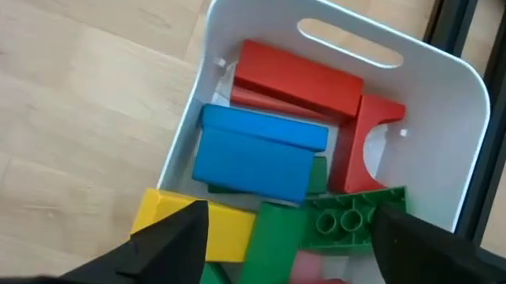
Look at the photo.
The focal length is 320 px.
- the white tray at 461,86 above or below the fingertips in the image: above
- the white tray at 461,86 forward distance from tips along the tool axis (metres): 0.065
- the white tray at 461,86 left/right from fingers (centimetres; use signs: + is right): 8.8
